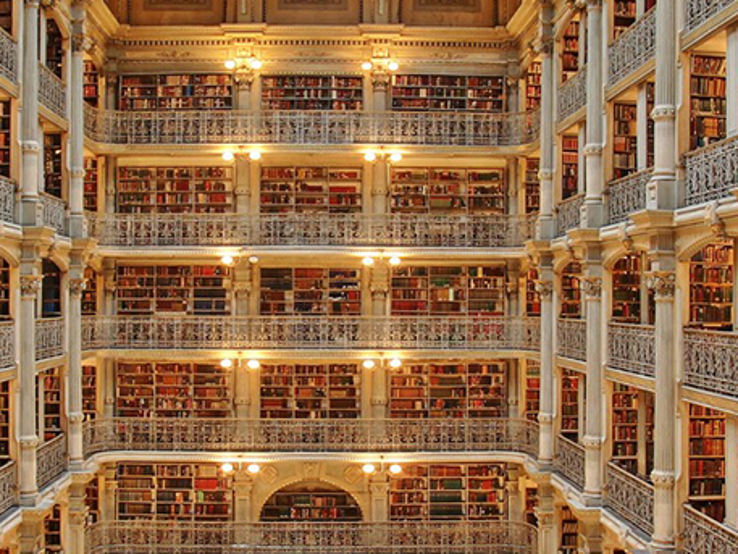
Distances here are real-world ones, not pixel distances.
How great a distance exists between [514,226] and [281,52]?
15.5 ft

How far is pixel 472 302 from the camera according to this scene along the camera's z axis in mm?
16425

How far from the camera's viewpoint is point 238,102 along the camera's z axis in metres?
16.3

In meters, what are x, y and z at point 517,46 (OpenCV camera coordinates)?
(2.37, -3.70, 16.57)

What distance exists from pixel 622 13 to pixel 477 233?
4783mm

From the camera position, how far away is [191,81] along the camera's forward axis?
645 inches

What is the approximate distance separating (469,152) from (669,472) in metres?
7.61

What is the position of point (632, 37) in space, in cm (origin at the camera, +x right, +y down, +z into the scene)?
(276, -250, 1092)

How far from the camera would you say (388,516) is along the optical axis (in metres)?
16.0

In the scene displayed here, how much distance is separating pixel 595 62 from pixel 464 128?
171 inches

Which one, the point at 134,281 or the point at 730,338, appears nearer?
the point at 730,338

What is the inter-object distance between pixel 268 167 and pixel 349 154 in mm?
1378

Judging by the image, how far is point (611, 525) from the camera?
35.6ft

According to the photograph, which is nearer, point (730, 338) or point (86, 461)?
point (730, 338)

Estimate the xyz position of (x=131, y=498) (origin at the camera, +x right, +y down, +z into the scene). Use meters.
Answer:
(-3.84, 3.58, 15.57)

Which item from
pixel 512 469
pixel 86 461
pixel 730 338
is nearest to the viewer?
pixel 730 338

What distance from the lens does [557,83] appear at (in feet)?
46.2

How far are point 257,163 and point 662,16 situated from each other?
26.2 feet

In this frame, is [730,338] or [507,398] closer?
[730,338]

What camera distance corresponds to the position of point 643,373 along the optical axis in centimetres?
1039

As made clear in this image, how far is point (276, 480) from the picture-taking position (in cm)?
1587

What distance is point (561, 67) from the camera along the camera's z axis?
1422 cm

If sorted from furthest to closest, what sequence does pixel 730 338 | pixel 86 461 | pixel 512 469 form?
pixel 512 469
pixel 86 461
pixel 730 338
